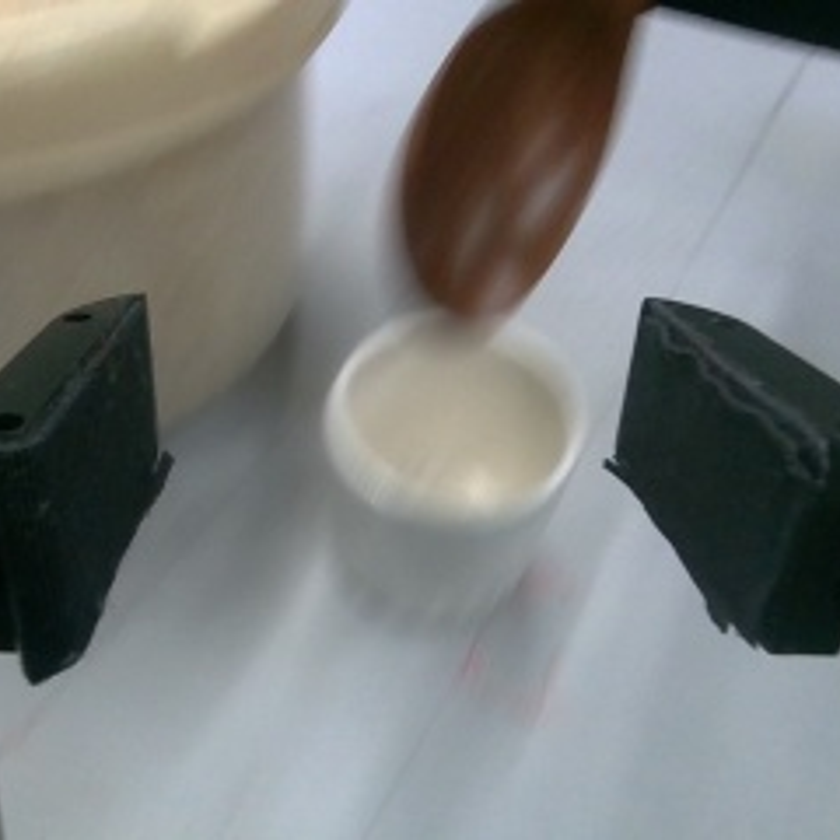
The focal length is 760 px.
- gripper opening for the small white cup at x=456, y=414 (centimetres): 5.9
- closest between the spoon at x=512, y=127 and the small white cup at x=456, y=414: spoon
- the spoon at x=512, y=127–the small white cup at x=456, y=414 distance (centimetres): 7.4
